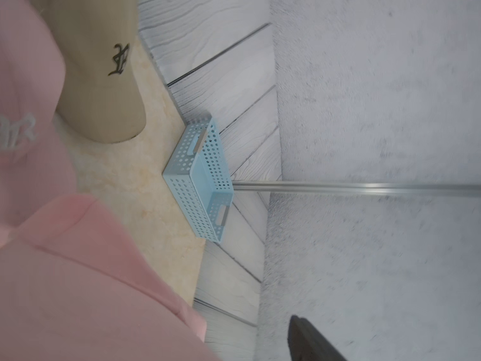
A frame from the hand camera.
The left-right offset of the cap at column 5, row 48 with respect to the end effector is 14.3 cm left.
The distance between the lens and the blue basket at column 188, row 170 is 46.4 cm.
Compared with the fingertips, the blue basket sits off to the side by 4.5 cm left.
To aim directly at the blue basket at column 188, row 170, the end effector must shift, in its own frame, down.
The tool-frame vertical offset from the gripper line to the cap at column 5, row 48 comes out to 11.1 cm up.
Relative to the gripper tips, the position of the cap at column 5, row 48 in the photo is higher.
